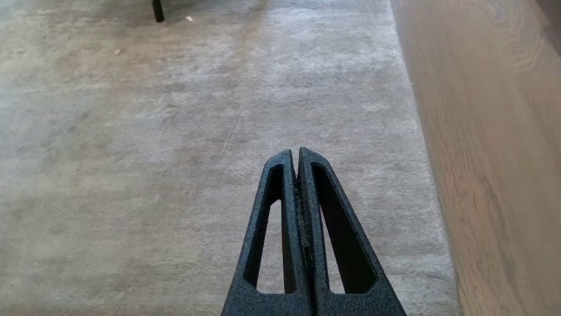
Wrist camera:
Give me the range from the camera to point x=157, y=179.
98.2 cm.
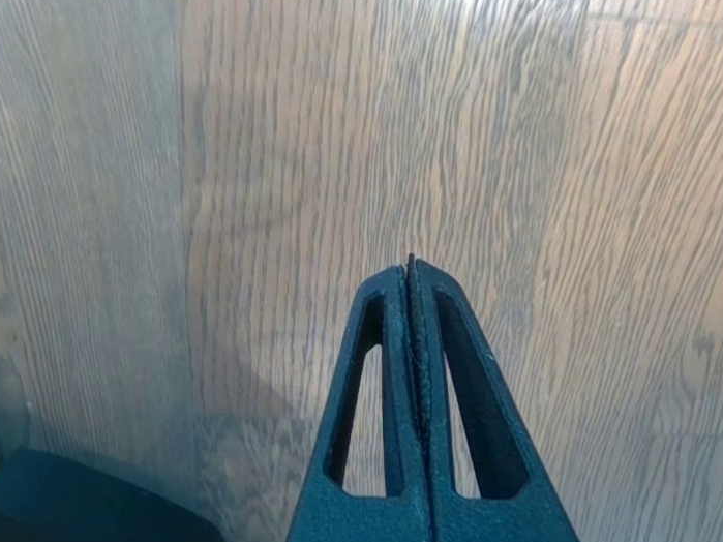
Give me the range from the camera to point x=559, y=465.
56.2 cm.
